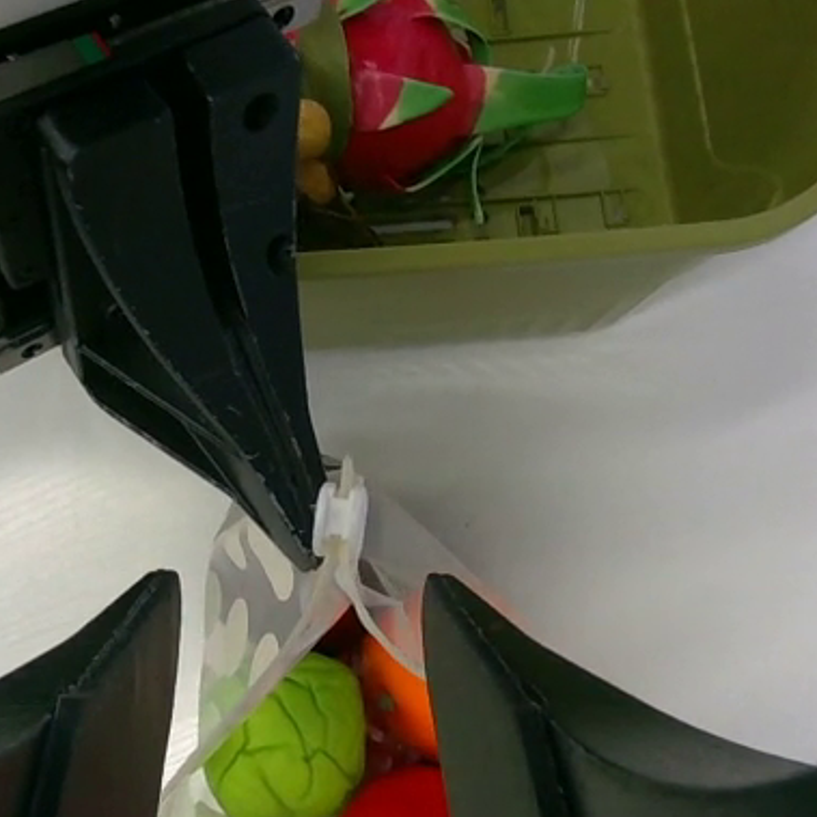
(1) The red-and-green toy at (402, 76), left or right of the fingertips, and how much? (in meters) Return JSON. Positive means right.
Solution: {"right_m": 0.044}
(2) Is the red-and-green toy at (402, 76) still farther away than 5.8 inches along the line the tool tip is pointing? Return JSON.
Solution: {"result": true}
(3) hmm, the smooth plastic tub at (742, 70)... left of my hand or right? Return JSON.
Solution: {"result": "right"}
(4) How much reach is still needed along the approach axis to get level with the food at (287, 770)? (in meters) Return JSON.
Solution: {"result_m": 0.034}
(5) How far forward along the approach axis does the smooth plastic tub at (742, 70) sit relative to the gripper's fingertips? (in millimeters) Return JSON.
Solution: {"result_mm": 314}
